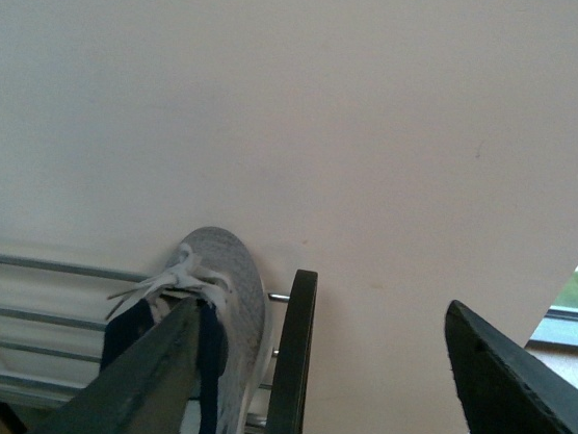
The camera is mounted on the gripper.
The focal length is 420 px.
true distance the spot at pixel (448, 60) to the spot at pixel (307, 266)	225 mm
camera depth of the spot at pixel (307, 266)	415 mm
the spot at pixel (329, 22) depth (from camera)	277 mm
